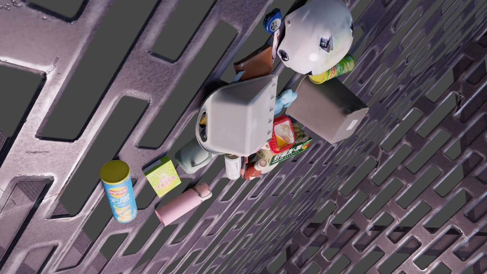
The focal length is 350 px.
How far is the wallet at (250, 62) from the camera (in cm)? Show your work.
Edge pixels: (234, 67), (272, 57)
True size ≈ 11.2 cm
Apparent size = sqrt((272 - 234)^2 + (67 - 57)^2) = 39 px
Depth = focal length * true size / apparent size = 350 * 11.2 / 39 = 100.5 cm
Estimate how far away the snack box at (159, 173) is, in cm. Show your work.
Edge pixels: (153, 162), (171, 189)
True size ≈ 9.9 cm
Apparent size = sqrt((171 - 153)^2 + (189 - 162)^2) = 32 px
Depth = focal length * true size / apparent size = 350 * 9.9 / 32 = 108.3 cm
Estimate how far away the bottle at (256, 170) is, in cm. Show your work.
Edge pixels: (243, 176), (266, 161)
True size ≈ 10.5 cm
Apparent size = sqrt((266 - 243)^2 + (176 - 161)^2) = 27 px
Depth = focal length * true size / apparent size = 350 * 10.5 / 27 = 136.1 cm
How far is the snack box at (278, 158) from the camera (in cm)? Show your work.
Edge pixels: (267, 165), (306, 133)
True size ≈ 19.8 cm
Apparent size = sqrt((306 - 267)^2 + (165 - 133)^2) = 50 px
Depth = focal length * true size / apparent size = 350 * 19.8 / 50 = 138.6 cm
